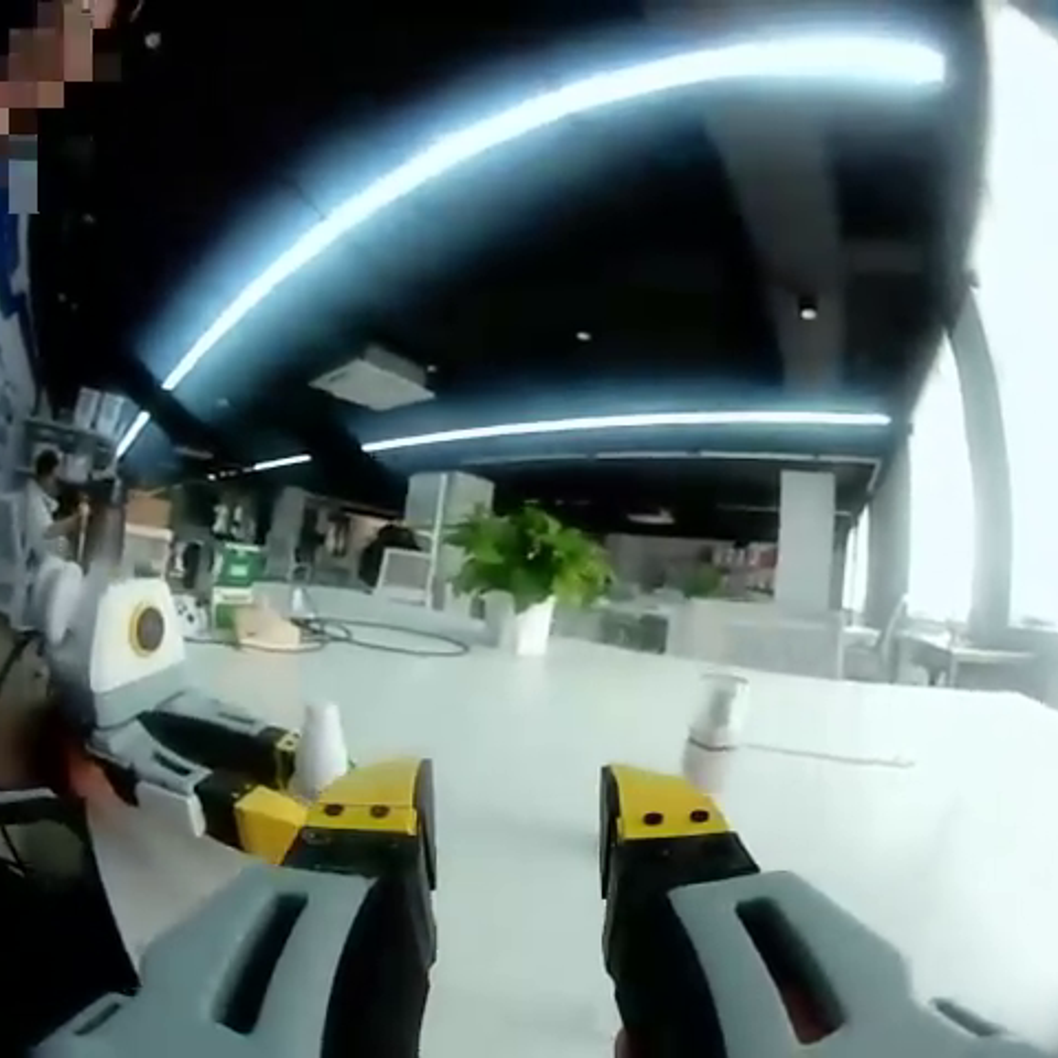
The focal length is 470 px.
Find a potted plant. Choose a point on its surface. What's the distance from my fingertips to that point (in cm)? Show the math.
Where the fingertips would meet: pixel (573, 735), depth ≈ 12.8 cm
Potted plant: pixel (530, 563), depth ≈ 93.9 cm
Forward = object depth - fingertip depth = 93.9 - 12.8 = 81.1 cm
Right of the fingertips ≈ -2.1 cm
Down from the fingertips ≈ -1.9 cm
Straight-line distance = √(forward² + right² + down²) = √(81.1² + (-2.1)² + (-1.9)²) = 81.1 cm
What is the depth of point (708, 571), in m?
5.27
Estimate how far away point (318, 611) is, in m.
1.12
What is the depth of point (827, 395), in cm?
307.1
